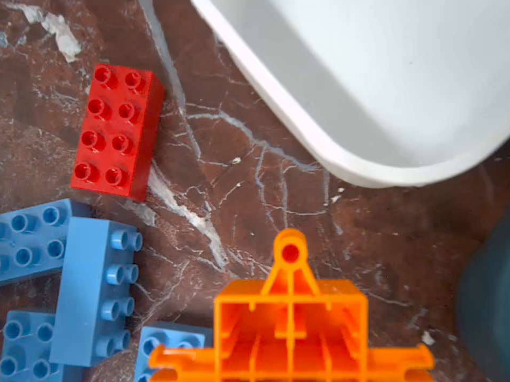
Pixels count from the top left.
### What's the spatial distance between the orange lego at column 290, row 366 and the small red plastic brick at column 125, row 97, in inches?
6.8 inches

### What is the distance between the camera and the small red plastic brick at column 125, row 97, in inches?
7.6 inches

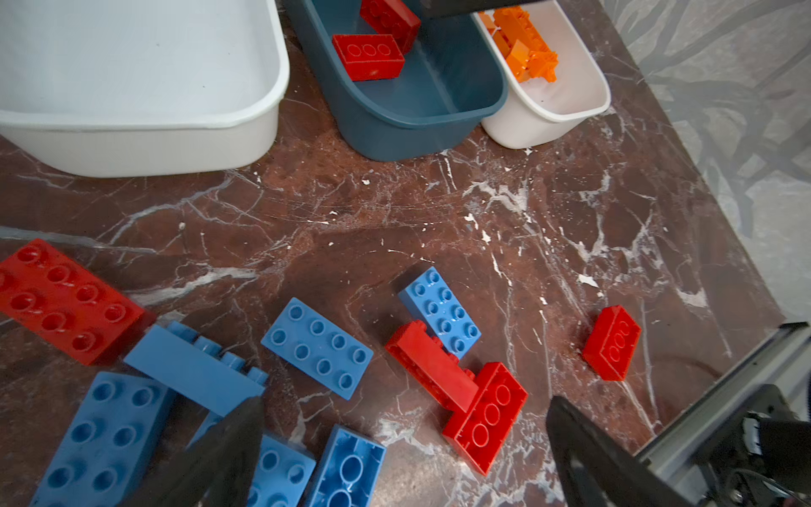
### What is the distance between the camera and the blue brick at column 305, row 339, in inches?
7.0 inches

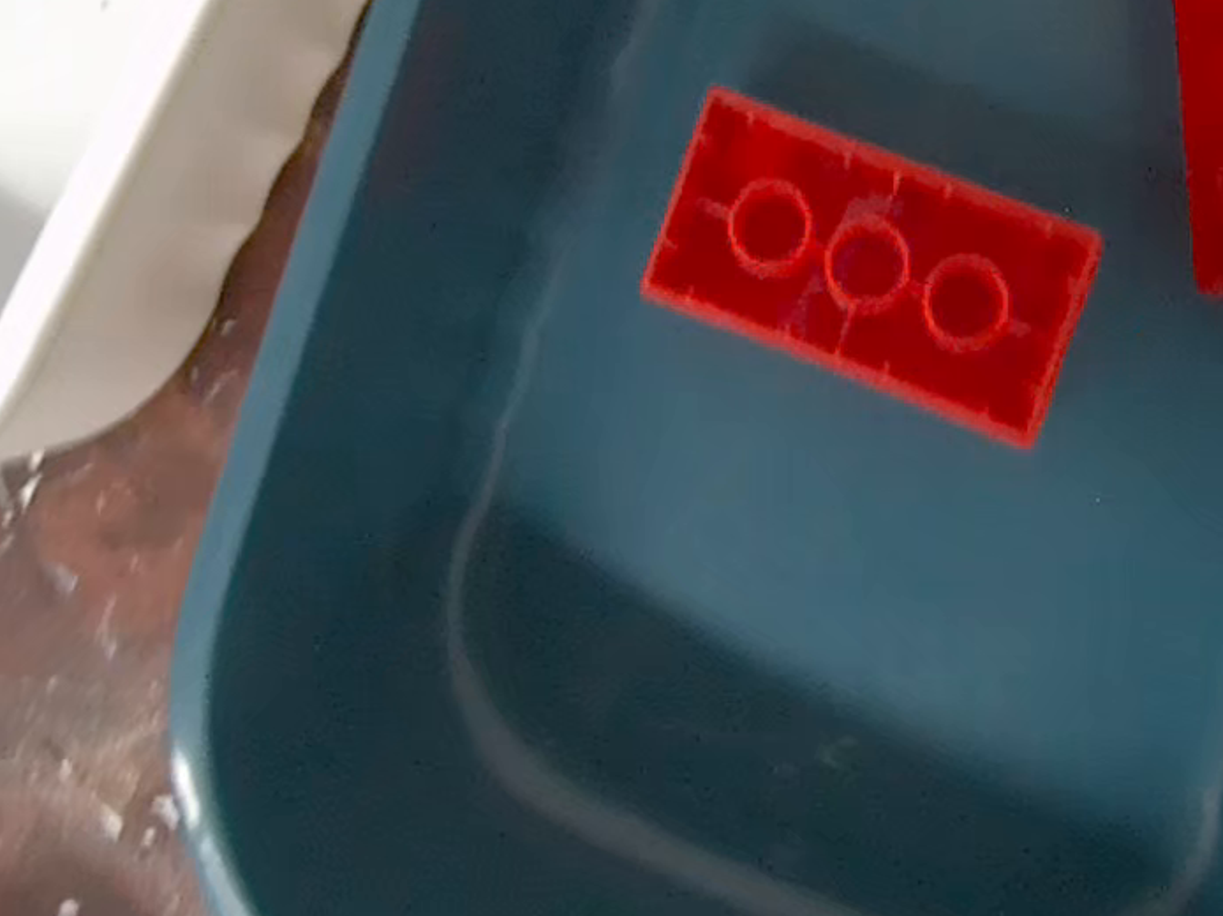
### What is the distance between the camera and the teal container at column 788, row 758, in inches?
8.0 inches

